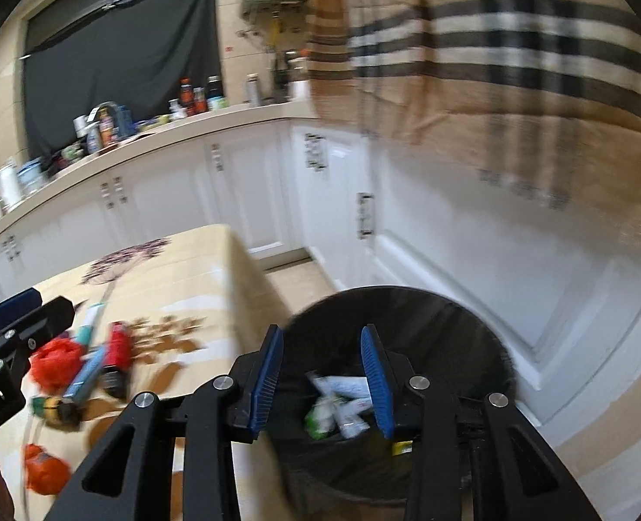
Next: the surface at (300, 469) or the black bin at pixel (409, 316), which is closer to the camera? Pretty sure it's the surface at (300, 469).
